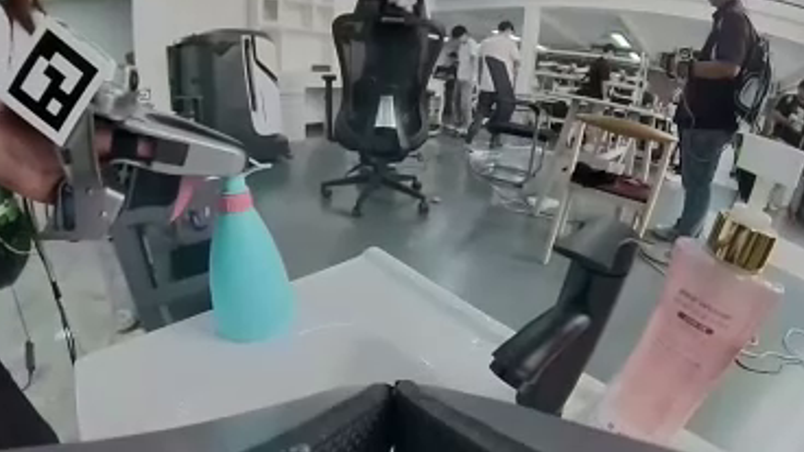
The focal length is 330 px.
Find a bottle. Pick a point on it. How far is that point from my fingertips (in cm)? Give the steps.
Where the fingertips would meet: at (367, 374), depth: about 10.7 cm
Bottle: at (250, 291), depth: about 31.1 cm
Ahead = object depth - fingertip depth = 31.1 - 10.7 = 20.4 cm
Right of the fingertips: about -13.0 cm
Down from the fingertips: about 1.9 cm
Total distance = sqrt(ahead^2 + right^2 + down^2) = sqrt(20.4^2 + (-13.0)^2 + 1.9^2) = 24.3 cm
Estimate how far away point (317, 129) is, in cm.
417.3
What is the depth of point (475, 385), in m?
0.306
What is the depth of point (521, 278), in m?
1.394
